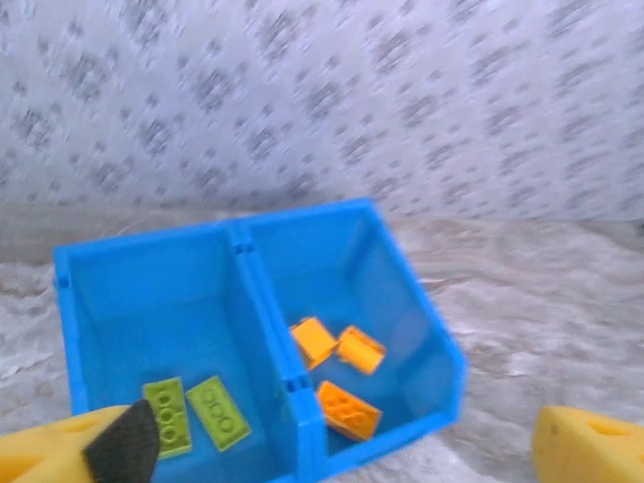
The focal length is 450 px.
**The lime green lego at 223,422 sits toward which compass direction, west or east, if this photo was taken with the camera level and looking south?**
East

**To set a sponge in the same half of the image as the part of the blue tray at 191,303, should the robot put it in the right or left half?**
Left

**Counting pixel columns from the left edge, does the lime green lego at 223,422 come after the middle column?**
No

